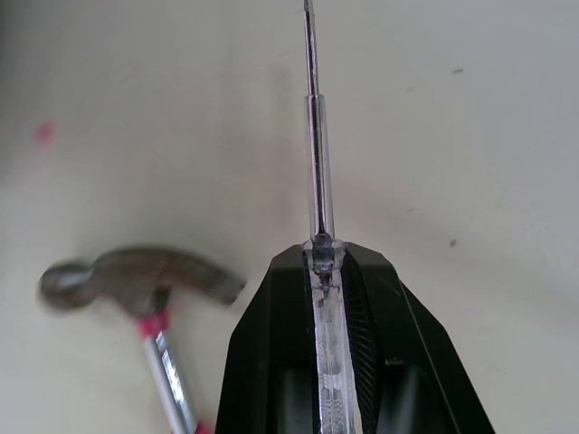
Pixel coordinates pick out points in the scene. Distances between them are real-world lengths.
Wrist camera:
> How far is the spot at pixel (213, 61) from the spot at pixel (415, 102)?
6.9 cm
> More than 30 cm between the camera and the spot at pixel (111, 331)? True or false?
false
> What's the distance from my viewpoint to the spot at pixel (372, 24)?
10.8 cm
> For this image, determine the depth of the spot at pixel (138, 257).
12.9 cm
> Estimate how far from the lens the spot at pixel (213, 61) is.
12.2 cm
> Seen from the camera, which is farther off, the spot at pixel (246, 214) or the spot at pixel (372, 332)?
the spot at pixel (246, 214)
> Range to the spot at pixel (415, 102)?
11.0 cm
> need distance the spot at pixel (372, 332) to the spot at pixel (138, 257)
9.6 cm
